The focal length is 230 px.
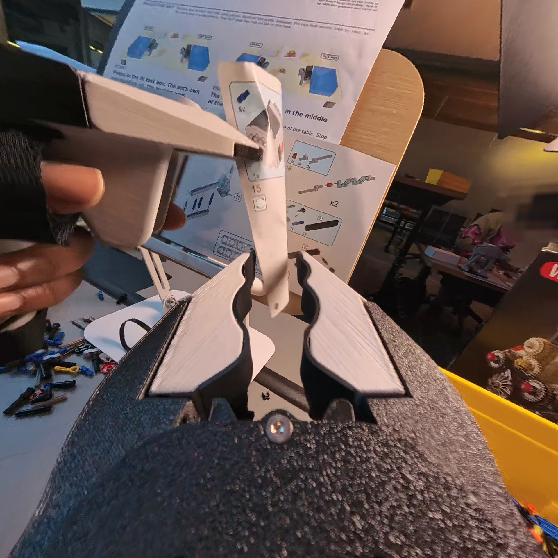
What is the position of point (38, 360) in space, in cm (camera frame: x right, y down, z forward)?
(-25.7, 8.7, 25.0)

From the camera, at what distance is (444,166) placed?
294.1 centimetres

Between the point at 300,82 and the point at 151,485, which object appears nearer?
the point at 151,485

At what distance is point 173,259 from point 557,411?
43.1cm

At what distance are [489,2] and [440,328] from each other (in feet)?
10.43

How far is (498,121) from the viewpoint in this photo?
0.30 metres

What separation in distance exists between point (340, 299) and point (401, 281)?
167.4 cm

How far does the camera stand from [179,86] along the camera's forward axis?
235 millimetres

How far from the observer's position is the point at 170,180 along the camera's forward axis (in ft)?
0.39

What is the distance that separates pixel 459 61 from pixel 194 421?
393.8cm

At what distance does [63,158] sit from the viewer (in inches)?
3.32

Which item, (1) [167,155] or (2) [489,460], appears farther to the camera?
(1) [167,155]

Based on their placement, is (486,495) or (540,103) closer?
(486,495)

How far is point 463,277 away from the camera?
4.109 feet

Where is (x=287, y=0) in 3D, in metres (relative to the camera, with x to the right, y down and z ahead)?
(0.008, -0.264, 0.222)

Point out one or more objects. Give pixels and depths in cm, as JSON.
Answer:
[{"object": "yellow bin", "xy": [498, 438], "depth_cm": 24.9}, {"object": "wooden board", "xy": [386, 105], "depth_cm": 19.0}, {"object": "open building booklet", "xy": [317, 196], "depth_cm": 19.8}, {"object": "large printed sheet", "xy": [241, 30], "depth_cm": 22.5}, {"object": "black set box", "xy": [528, 332], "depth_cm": 26.2}]

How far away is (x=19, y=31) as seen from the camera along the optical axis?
3.90 m

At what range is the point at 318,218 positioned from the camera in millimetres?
198
